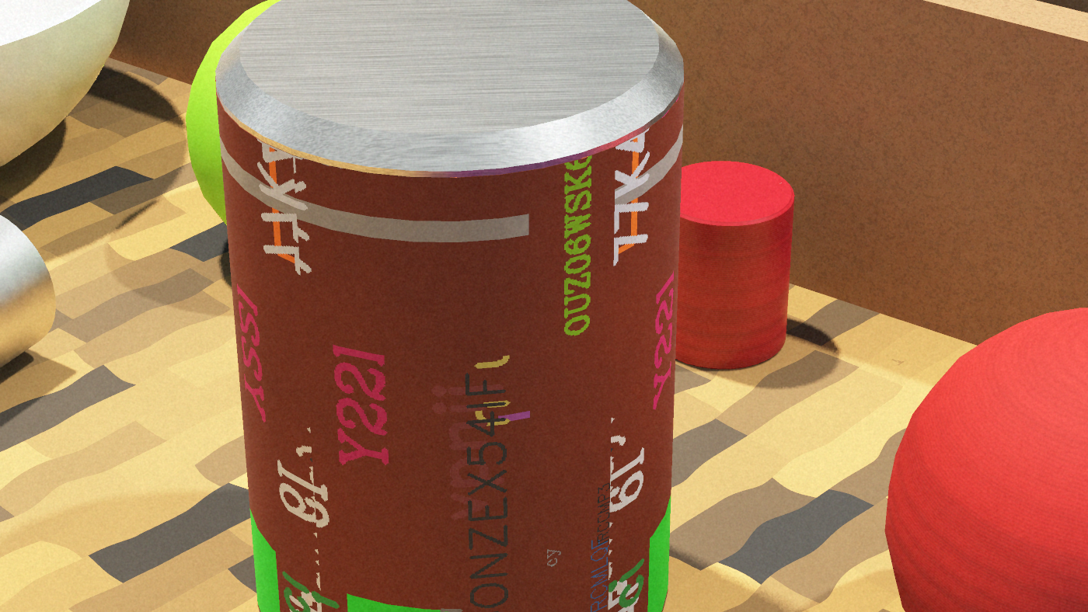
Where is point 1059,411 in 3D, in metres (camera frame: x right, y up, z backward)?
(0.079, -0.016, -0.353)

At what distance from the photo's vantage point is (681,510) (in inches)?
17.33

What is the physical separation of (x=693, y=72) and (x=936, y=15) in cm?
6.3

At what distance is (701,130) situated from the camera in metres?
0.51

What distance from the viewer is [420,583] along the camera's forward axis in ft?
1.21

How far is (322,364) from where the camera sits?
0.35 m

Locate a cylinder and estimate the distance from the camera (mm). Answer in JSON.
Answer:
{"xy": [733, 264], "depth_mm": 471}

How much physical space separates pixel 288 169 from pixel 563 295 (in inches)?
1.79

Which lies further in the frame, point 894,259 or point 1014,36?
point 894,259

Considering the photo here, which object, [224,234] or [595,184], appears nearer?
[595,184]

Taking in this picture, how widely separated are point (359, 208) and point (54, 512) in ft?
0.44

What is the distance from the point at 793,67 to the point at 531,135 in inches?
6.59

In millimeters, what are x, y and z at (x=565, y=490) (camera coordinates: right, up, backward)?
(3, -29, -365)

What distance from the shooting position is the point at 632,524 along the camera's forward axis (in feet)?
1.25

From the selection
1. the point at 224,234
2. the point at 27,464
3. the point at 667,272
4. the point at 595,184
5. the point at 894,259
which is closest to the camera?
the point at 595,184

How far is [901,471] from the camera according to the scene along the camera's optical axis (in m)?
0.38

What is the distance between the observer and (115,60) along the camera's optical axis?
0.62m

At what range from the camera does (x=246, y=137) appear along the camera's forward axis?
0.34 m
